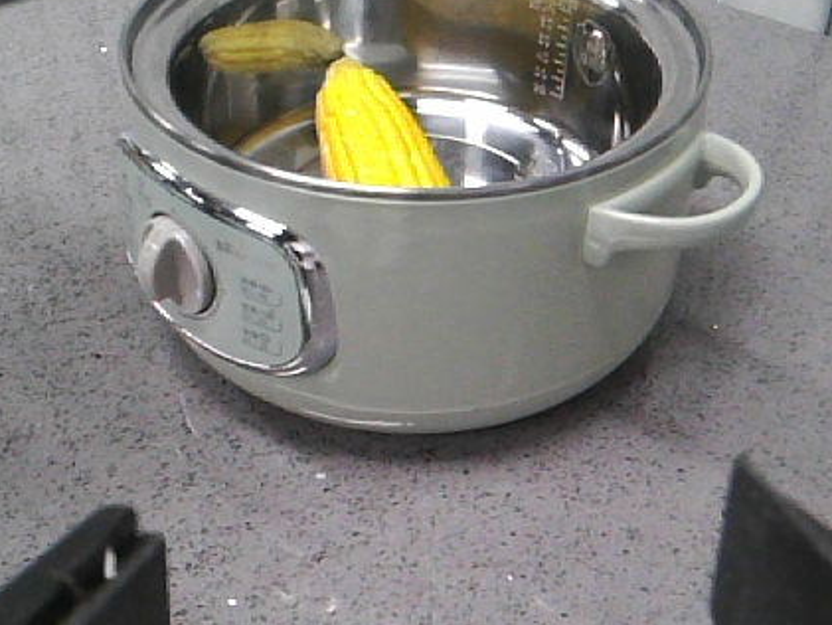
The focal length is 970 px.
> I wonder which is closer to the gripper fingertips, the pot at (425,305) or the yellow corn.
The pot
